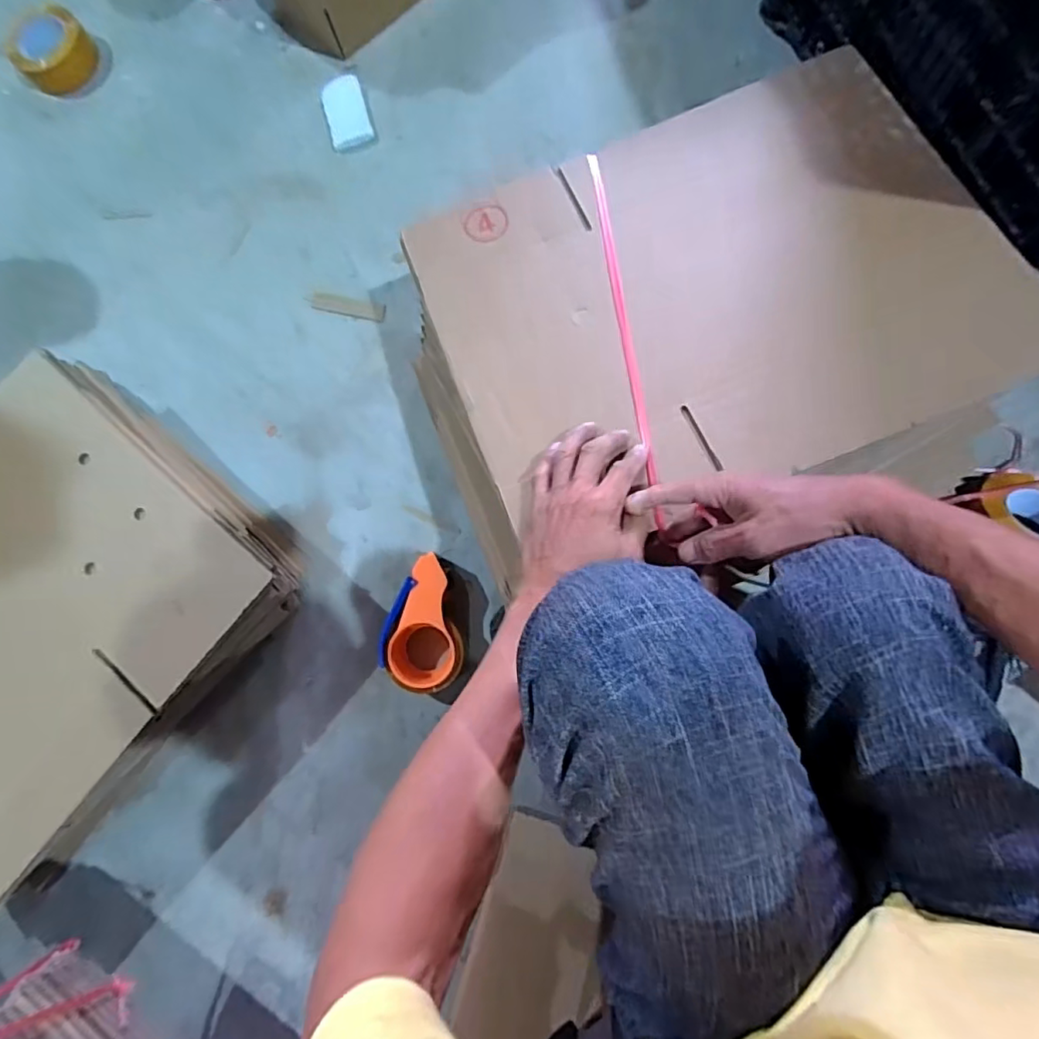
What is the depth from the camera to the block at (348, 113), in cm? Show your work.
Edge pixels: (336, 77), (357, 148)
True span parallel to the image plane ≈ 10.8 cm
Span in pixels = √((357 − 336)² + (148 − 77)²) = 74 px
Focal length ≈ 580 px
Depth = focal length × true span ÷ span in pixels = 580 × 10.8 ÷ 74 = 84.6 cm
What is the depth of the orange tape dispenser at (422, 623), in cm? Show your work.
Edge pixels: (415, 560), (445, 688)
True span parallel to the image plane ≈ 15.7 cm
Span in pixels = √((445 − 415)² + (688 − 560)²) = 131 px
Depth = focal length × true span ÷ span in pixels = 580 × 15.7 ÷ 131 = 69.5 cm
